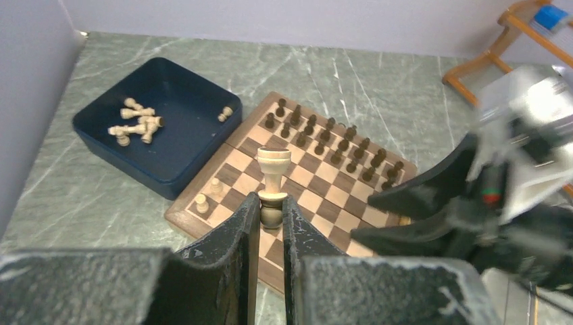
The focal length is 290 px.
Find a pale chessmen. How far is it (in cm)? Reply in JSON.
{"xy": [273, 158], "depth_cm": 13.6}
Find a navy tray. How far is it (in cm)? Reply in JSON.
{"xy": [188, 99], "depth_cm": 52.3}
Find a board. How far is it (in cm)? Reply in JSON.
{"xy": [331, 191], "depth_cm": 44.1}
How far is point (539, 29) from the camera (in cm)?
53.8
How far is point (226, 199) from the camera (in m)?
0.411
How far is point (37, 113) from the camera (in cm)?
46.3
